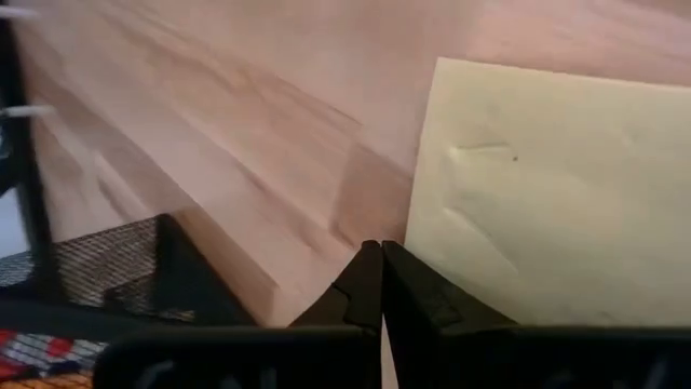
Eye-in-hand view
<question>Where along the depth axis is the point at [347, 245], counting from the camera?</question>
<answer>0.117 meters</answer>
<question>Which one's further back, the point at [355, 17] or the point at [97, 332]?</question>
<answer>The point at [97, 332]</answer>
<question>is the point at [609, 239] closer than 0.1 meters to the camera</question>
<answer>Yep</answer>
